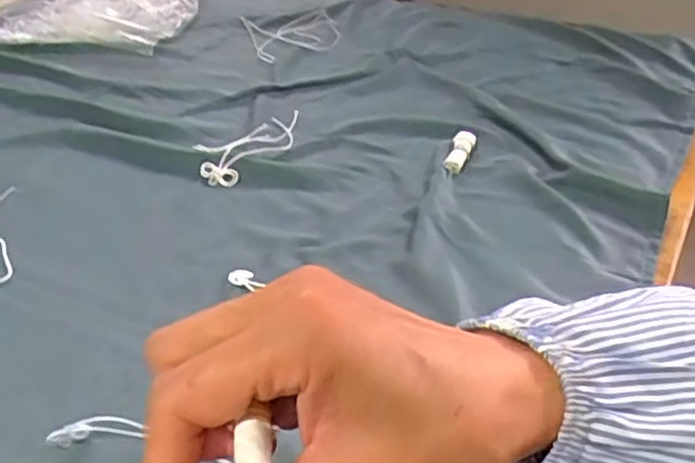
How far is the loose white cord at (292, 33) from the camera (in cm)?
91.8
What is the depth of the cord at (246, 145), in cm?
68.8
